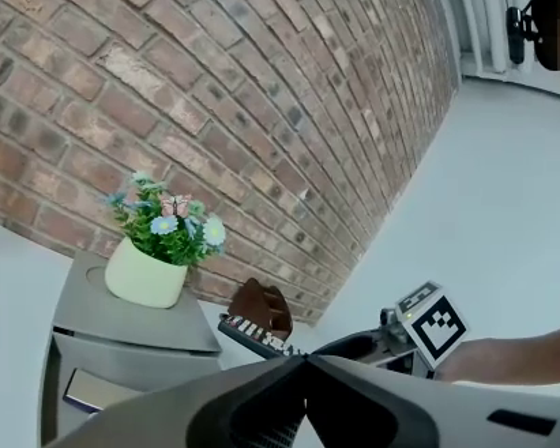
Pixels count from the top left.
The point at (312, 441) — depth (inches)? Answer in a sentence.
The z-distance from the camera to the point at (312, 441) is 8.9 in.
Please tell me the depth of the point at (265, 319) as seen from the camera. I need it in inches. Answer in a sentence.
The distance between the lens and the point at (265, 319) is 17.9 in.
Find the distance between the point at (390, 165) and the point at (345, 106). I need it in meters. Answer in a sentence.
The vector from the point at (390, 165) to the point at (345, 106) has a length of 0.376 m.
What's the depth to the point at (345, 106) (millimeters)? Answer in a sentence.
From the lens, the point at (345, 106) is about 573 mm away.
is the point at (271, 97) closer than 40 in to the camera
yes
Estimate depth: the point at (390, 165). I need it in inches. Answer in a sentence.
Along the camera's viewing axis, the point at (390, 165) is 31.9 in out.
